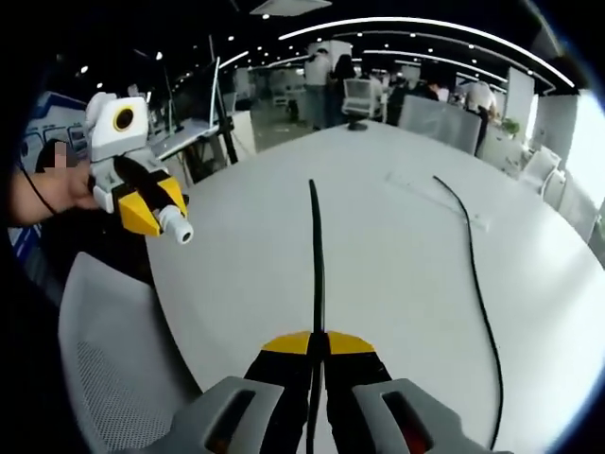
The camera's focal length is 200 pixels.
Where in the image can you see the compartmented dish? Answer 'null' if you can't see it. null
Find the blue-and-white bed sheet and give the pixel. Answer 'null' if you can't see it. null
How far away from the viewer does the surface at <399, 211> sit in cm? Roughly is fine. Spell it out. forty centimetres
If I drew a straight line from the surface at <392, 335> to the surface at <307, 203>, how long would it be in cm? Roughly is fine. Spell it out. thirty-one centimetres
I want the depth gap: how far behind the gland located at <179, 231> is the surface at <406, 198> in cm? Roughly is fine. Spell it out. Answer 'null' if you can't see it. thirty-one centimetres
